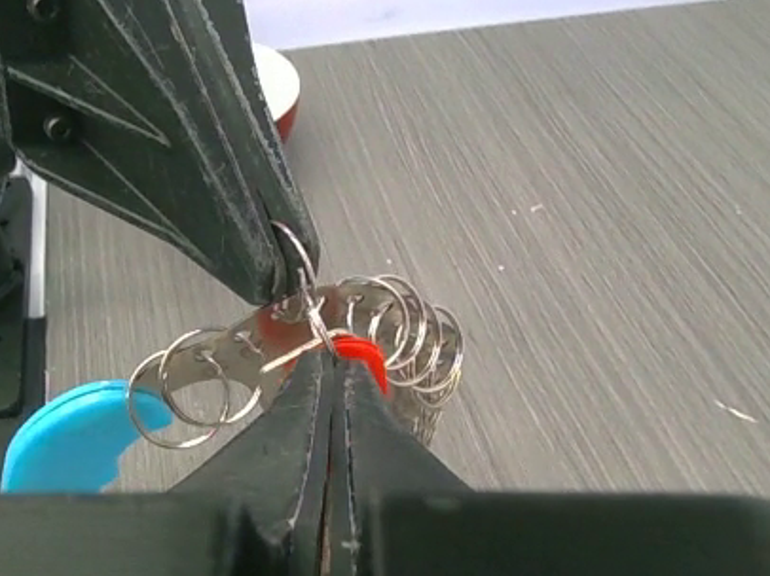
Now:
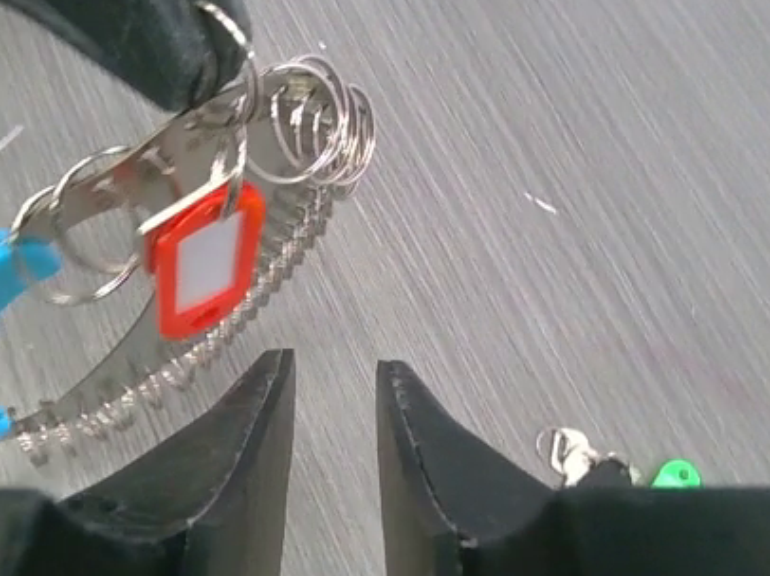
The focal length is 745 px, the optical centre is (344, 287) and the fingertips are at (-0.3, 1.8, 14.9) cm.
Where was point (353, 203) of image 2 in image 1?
[527, 411]
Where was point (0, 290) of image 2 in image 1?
[121, 431]
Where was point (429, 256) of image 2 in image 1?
[606, 462]
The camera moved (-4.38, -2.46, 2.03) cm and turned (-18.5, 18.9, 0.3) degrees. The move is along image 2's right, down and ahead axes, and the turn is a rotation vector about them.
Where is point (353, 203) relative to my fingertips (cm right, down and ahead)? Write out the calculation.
Match in image 1: (527, 411)
Lens distortion: small
Corrected for the turn = (527, 411) rotated by (18.5, -18.9, -0.3) degrees = (275, 166)
Disparity in x = 275 - 353 = -78 px
Pixels from centre = 275 - 344 = -69 px
Depth = (focal length * move right - pixels from centre * move ahead) / disparity = (745 * (-4.38) - (-69) * 2.03) / (-78) = (-3263.1 - (-140.07)) / (-78) = -3123.03 / (-78) = 40.0 cm
Right of the camera = (x - centre x) * depth / focal length = (353 - 344) * 40.0 / 745 = 0.5 cm
Down from the camera = (y - centre y) * depth / focal length = (203 - 287) * 40.0 / 745 = -4.5 cm
Offset = (right, down, depth) - fingertips = (0.5, -4.5, 40.0) - (-0.3, 1.8, 14.9) = (0.8, -6.3, 25.1) cm
Would the fingertips close on that exact spot? no
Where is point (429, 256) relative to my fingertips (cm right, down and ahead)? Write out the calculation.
Match in image 1: (606, 462)
Lens distortion: small
Corrected for the turn = (606, 462) rotated by (18.5, -18.9, -0.3) degrees = (346, 213)
Disparity in x = 346 - 429 = -83 px
Pixels from centre = 346 - 344 = 2 px
Depth = (focal length * move right - pixels from centre * move ahead) / disparity = (745 * (-4.38) - 2 * 2.03) / (-83) = (-3263.1 - 4.06) / (-83) = -3267.16 / (-83) = 39.4 cm
Right of the camera = (x - centre x) * depth / focal length = (429 - 344) * 39.4 / 745 = 4.5 cm
Down from the camera = (y - centre y) * depth / focal length = (256 - 287) * 39.4 / 745 = -1.6 cm
Offset = (right, down, depth) - fingertips = (4.5, -1.6, 39.4) - (-0.3, 1.8, 14.9) = (4.8, -3.4, 24.5) cm
Would the fingertips close on that exact spot? no
